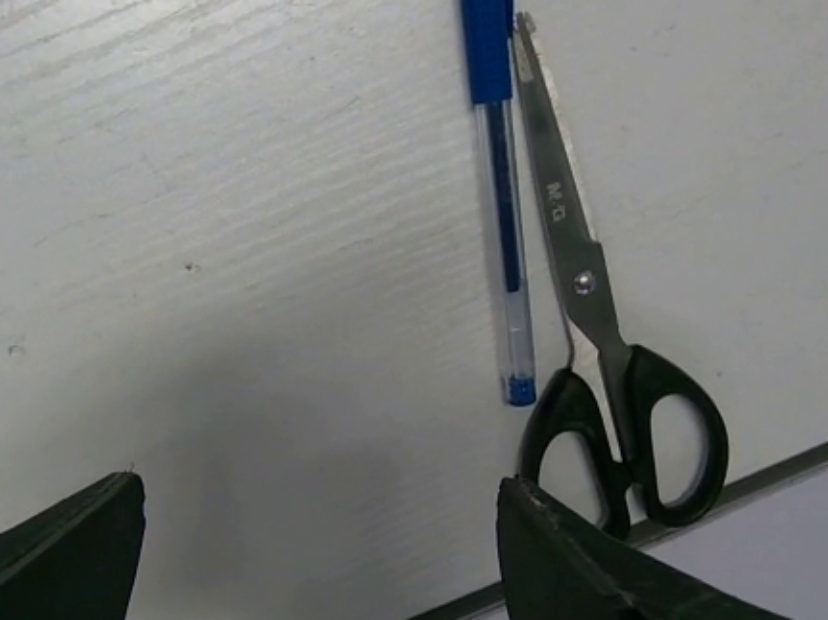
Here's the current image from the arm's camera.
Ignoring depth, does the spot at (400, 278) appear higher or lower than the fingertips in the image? Higher.
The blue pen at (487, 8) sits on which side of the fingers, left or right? Right.
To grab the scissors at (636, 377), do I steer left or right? Right.
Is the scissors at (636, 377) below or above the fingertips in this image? Above.
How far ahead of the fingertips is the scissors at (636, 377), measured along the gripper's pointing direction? 2.6 in.
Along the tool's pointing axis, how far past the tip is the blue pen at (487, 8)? 4.2 in.
